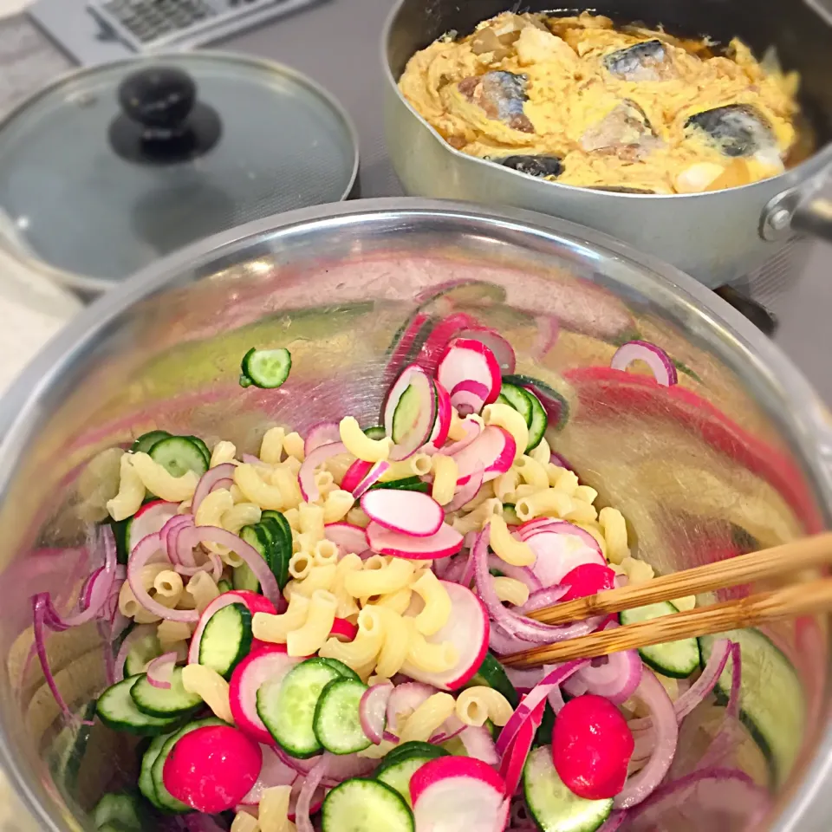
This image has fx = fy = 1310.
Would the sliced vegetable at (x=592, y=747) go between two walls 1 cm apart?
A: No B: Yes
A
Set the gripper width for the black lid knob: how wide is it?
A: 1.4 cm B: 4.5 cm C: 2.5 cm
B
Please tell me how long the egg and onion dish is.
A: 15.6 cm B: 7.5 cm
A
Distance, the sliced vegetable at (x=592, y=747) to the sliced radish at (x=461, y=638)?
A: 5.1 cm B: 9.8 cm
A
